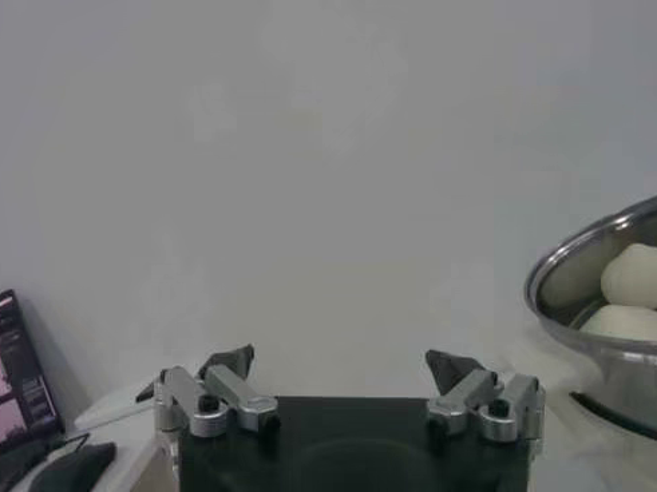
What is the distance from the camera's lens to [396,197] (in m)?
0.64

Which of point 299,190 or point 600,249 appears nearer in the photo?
point 600,249

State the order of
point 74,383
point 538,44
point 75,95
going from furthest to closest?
1. point 74,383
2. point 75,95
3. point 538,44

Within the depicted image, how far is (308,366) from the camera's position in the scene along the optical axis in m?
0.71

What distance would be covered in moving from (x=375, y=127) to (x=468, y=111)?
12.9 cm

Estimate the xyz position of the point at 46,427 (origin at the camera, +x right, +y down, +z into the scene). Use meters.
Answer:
(-0.462, 0.296, 0.708)

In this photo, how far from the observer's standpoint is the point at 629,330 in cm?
33.3

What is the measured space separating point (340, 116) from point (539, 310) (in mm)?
382

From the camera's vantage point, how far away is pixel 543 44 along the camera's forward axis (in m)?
0.57

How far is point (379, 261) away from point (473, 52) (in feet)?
1.03

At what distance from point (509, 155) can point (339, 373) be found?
0.41 meters

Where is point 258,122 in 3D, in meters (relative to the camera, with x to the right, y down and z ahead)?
(-0.102, -0.181, 0.642)

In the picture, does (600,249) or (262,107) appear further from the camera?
(262,107)

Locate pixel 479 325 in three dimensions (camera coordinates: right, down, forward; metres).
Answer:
(0.228, 0.120, 0.665)

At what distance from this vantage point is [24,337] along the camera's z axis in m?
0.71

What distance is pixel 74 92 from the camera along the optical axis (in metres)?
0.66

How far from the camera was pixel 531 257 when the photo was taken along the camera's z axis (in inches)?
25.13

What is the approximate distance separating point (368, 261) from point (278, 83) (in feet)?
0.95

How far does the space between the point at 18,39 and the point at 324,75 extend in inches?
18.56

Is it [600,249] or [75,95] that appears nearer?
[600,249]

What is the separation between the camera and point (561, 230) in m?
0.62

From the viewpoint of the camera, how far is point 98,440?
59.6cm

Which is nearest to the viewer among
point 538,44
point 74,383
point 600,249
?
point 600,249
